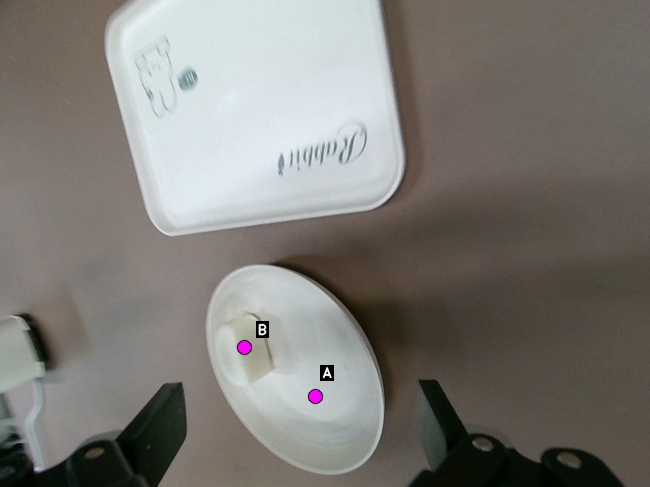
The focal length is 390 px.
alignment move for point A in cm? 0.1 centimeters to the right / 10.4 centimeters down
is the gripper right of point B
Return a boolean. True
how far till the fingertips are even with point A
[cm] 19.1 centimeters
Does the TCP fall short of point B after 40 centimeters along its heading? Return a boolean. False
